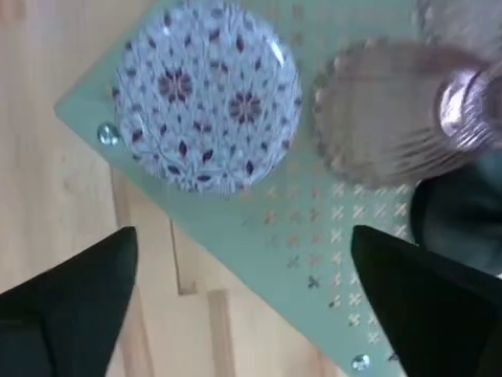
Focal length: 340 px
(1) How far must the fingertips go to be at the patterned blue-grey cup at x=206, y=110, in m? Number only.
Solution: 0.067
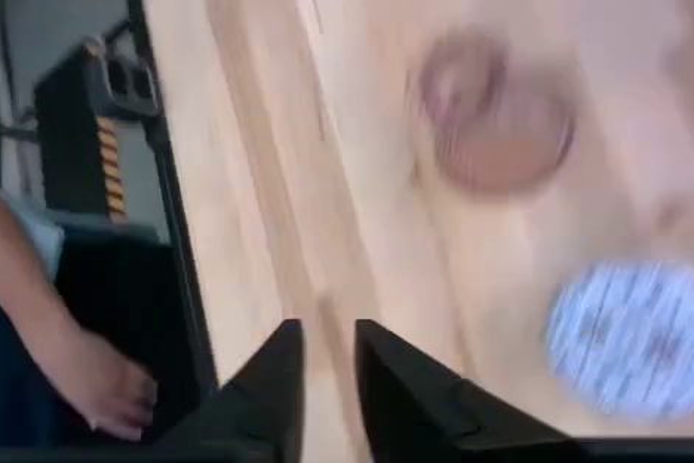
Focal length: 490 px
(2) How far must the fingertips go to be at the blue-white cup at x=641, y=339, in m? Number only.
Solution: 0.152
